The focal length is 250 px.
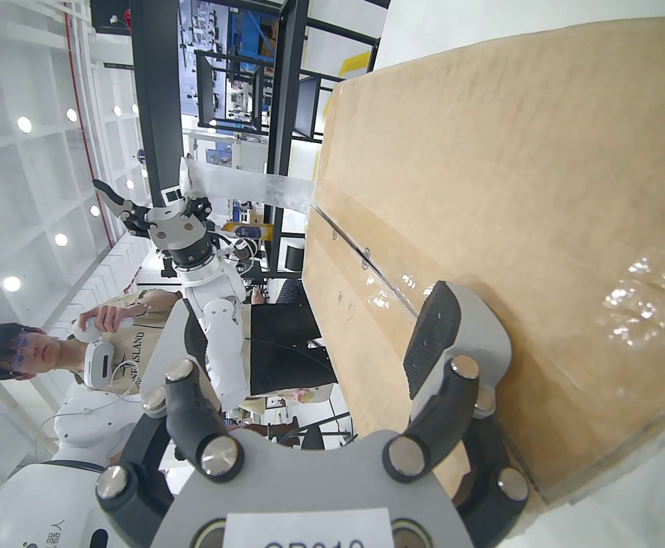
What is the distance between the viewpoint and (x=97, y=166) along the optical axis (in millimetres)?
3922

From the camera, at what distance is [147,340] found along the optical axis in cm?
82.6

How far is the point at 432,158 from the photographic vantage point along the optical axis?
0.124 metres

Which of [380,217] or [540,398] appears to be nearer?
[540,398]

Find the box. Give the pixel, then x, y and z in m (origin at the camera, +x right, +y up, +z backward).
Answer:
(493,155), at (0.062, 0.044, -0.093)

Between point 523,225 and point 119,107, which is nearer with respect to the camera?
point 523,225

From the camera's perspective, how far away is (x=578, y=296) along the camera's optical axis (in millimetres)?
69

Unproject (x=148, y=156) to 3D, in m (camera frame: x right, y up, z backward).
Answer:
(-0.457, 0.284, -0.599)

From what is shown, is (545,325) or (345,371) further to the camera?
(345,371)

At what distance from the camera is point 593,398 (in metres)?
0.065

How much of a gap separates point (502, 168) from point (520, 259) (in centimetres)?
3.5

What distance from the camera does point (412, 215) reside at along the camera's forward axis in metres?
0.139

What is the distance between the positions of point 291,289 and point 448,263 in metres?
1.434

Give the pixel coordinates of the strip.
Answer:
(250, 186)

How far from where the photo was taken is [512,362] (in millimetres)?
86

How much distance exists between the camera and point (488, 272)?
9.6 cm

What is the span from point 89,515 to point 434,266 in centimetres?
55.6

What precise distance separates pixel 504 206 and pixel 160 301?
1.084 m

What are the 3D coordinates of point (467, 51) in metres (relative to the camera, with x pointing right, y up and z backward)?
(0.059, 0.095, -0.101)
